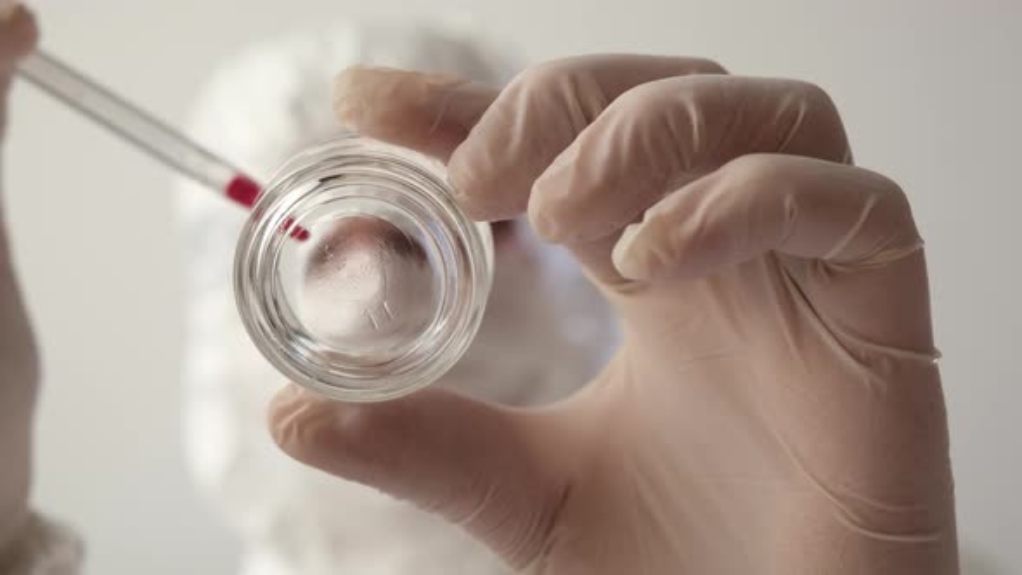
Give me the width of the small glass container at (362, 271), please. I need it in m. Just the number.
Answer:
0.04
Checking: how far is the small glass container at (362, 271) from my camera right now? I need it in m. Just the number.
Answer:
0.22
